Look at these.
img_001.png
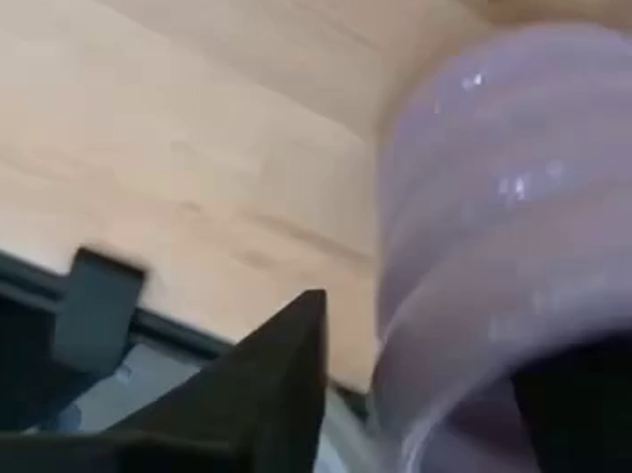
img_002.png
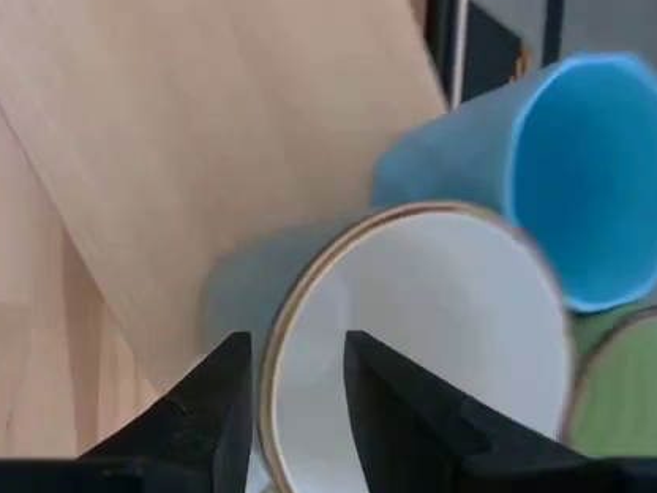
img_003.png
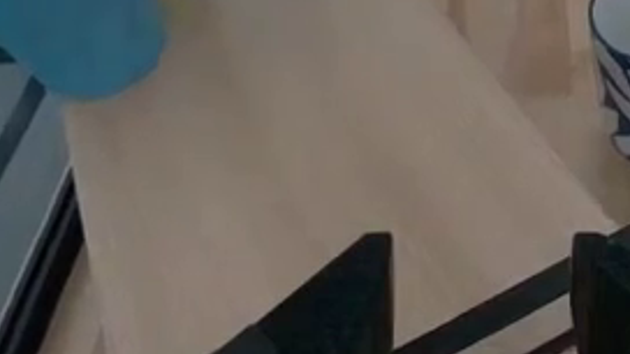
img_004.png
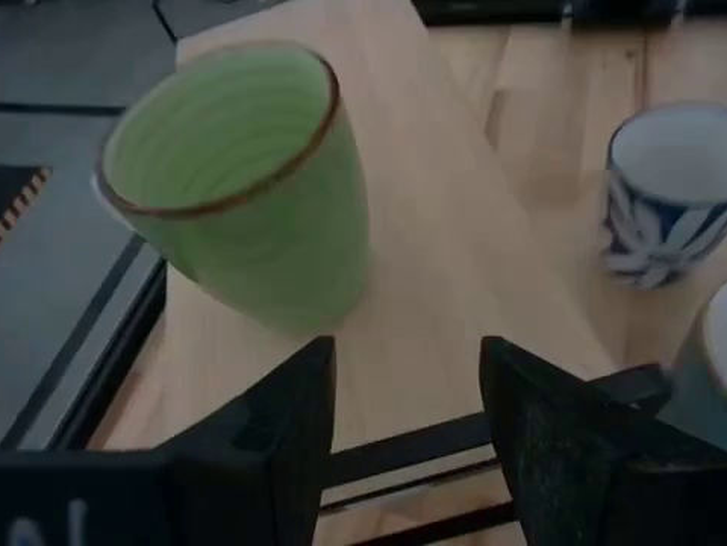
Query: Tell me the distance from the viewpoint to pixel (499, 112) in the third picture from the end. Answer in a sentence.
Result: Seen from the camera, pixel (499, 112) in the third picture from the end lies at a depth of 7.5 inches.
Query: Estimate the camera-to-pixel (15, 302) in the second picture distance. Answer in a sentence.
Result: From where the picture was taken, pixel (15, 302) in the second picture is about 12.4 inches away.
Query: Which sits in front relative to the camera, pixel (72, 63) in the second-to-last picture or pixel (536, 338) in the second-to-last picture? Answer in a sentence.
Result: Depth-wise, of pixel (72, 63) in the second-to-last picture and pixel (536, 338) in the second-to-last picture, the nearer is pixel (536, 338) in the second-to-last picture.
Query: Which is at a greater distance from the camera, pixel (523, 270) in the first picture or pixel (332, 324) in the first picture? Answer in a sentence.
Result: Of pixel (523, 270) in the first picture and pixel (332, 324) in the first picture, the one with the larger depth is pixel (332, 324) in the first picture.
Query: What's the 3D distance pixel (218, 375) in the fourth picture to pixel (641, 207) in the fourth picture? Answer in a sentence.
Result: The straight-line distance between pixel (218, 375) in the fourth picture and pixel (641, 207) in the fourth picture is 9.9 inches.
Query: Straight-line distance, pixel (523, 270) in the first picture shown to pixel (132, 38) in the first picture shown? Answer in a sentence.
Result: The straight-line distance between pixel (523, 270) in the first picture shown and pixel (132, 38) in the first picture shown is 5.1 inches.
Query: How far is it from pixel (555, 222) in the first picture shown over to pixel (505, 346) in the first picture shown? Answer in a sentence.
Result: In the real scene, pixel (555, 222) in the first picture shown and pixel (505, 346) in the first picture shown are separated by 0.7 inches, point to point.
